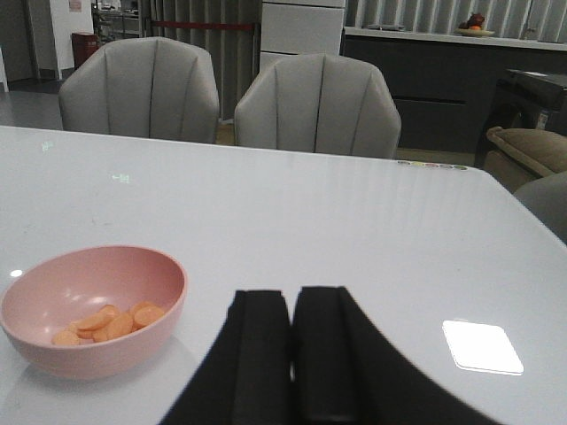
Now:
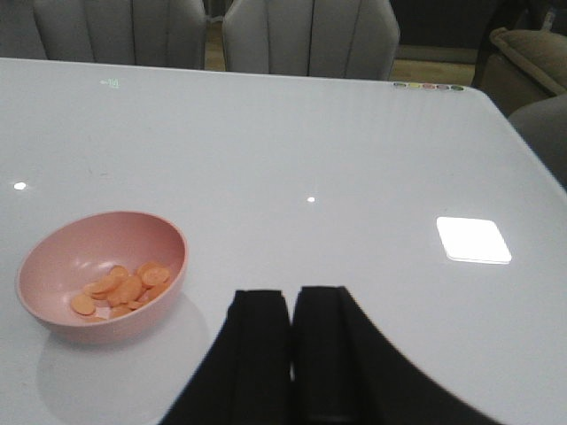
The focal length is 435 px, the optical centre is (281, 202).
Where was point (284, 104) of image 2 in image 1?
[291, 174]
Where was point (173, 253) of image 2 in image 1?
[170, 292]
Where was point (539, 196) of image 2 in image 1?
[554, 262]
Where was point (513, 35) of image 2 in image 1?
[509, 133]
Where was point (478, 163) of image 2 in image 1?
[488, 231]
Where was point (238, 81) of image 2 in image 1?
[247, 154]
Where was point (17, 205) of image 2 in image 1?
[13, 247]
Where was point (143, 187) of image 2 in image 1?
[145, 236]
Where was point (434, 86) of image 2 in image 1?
[437, 165]
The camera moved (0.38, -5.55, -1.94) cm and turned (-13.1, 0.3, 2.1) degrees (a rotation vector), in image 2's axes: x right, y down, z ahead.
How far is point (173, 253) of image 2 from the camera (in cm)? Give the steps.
Same point in image 1: (170, 292)
Lens distortion: small
Without the rotation = (170, 292) rotated by (13.1, -0.3, -2.1) degrees = (171, 195)
Disparity in y = 195 − 253 = -58 px
Pixels from centre = 195 − 202 = -7 px
Depth = (focal length × move down − pixels from centre × move ahead) ÷ disparity = (435 × (-5.55) − (-7) × (-1.94)) ÷ (-58) = (-2414.25 − 13.58) ÷ (-58) = -2427.83 ÷ (-58) = 41.9 cm
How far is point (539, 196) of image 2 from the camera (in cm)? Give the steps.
Same point in image 1: (554, 262)
Lens distortion: small
Without the rotation = (554, 262) rotated by (13.1, -0.3, -2.1) degrees = (550, 152)
Disparity in y = 152 − 196 = -44 px
Pixels from centre = 152 − 202 = -50 px
Depth = (focal length × move down − pixels from centre × move ahead) ÷ disparity = (435 × (-5.55) − (-50) × (-1.94)) ÷ (-44) = (-2414.25 − 97) ÷ (-44) = -2511.25 ÷ (-44) = 57.1 cm
